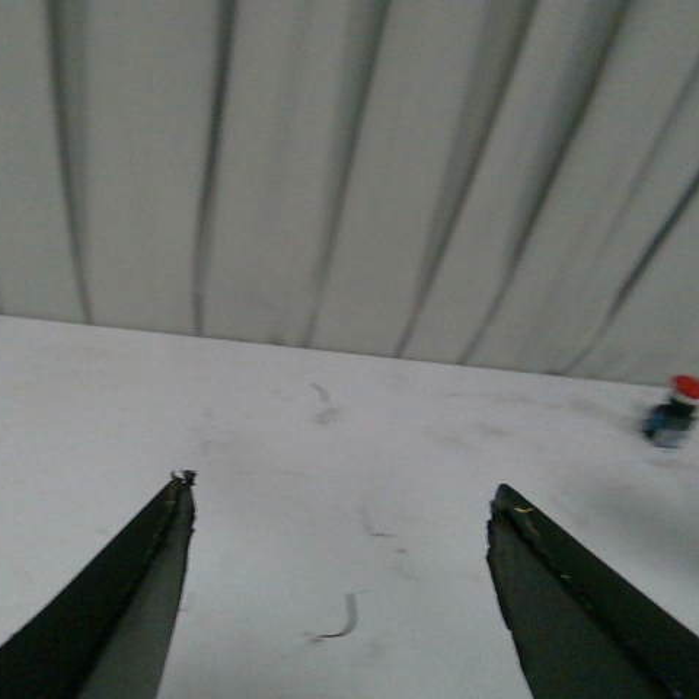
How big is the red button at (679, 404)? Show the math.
Real span ≈ 8.2 cm
Edges: (655, 444), (697, 377)
Apparent span = sqrt((697 - 655)^2 + (444 - 377)^2) = 79 px
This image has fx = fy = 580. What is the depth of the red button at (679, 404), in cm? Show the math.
Depth = focal length * real span / apparent span = 580 * 8.2 / 79 = 60.2 cm
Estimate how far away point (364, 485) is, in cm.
51.5
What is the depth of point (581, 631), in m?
0.072
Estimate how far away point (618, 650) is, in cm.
6.6
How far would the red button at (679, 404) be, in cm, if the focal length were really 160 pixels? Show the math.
Depth = focal length * real span / apparent span = 160 * 8.2 / 79 = 16.6 cm
